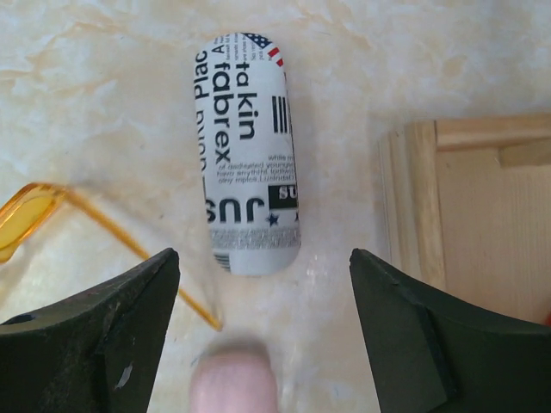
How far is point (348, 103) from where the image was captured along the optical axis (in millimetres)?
253

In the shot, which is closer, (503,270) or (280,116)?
(280,116)

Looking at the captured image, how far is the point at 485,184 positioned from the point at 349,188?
0.109 m

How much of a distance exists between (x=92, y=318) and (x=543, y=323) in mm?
332

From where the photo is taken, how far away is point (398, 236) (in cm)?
24.0

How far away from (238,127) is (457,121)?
0.135m

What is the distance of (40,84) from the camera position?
0.758 feet

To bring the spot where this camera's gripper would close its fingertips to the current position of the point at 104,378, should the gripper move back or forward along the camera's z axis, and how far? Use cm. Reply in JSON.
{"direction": "back", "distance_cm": 6.7}

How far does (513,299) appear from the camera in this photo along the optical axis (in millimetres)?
268

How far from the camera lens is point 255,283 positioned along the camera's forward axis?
9.88 inches

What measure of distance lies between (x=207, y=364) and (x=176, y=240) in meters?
0.089

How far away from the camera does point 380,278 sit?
11.0cm

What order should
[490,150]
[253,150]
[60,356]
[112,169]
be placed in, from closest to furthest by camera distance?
[60,356]
[253,150]
[112,169]
[490,150]

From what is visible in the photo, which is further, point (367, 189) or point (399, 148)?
point (367, 189)

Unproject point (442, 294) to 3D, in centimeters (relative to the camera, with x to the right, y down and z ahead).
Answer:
(4.6, 2.4, 9.3)

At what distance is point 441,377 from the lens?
7.2 centimetres

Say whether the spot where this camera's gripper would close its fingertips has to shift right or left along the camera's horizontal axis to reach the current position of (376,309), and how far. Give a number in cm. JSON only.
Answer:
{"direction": "right", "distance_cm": 3.8}

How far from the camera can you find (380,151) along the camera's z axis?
0.256m

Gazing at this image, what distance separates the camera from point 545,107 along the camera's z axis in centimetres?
26.9

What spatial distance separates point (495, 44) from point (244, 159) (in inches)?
8.77

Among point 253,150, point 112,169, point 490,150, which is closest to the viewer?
point 253,150

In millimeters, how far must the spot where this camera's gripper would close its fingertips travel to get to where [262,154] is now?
81

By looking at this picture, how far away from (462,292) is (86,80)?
0.322 m

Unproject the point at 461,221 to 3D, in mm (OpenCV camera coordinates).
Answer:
(144, 9, 260)

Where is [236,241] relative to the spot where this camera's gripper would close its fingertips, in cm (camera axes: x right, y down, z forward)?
(-2.1, 0.0, 6.8)

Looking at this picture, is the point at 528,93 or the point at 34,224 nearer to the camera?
the point at 34,224

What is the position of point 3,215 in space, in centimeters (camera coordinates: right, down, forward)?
(-15.6, 0.4, 19.2)
